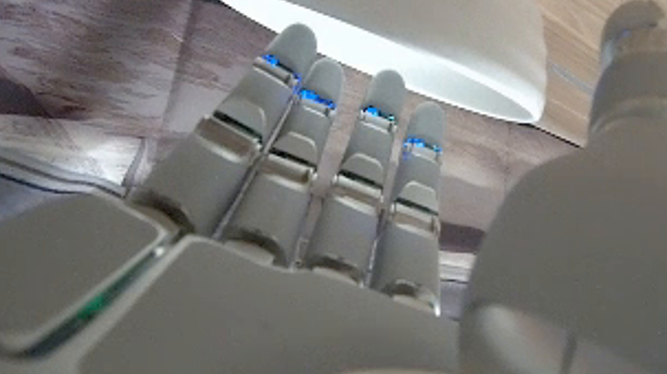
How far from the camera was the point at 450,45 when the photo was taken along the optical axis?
0.133 meters

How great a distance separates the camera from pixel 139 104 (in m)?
0.502

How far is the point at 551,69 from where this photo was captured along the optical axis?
38.0 cm

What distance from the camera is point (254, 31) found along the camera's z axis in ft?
1.728

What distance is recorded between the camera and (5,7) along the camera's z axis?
410 mm

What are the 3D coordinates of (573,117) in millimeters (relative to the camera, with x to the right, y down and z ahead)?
(295, -78, 555)

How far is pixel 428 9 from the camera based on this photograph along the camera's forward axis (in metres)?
0.132

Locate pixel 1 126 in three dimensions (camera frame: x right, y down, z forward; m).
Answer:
(-0.270, -0.049, 0.448)

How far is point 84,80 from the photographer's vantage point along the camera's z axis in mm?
477

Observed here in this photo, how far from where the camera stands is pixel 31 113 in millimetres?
462

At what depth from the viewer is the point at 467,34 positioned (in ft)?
0.442
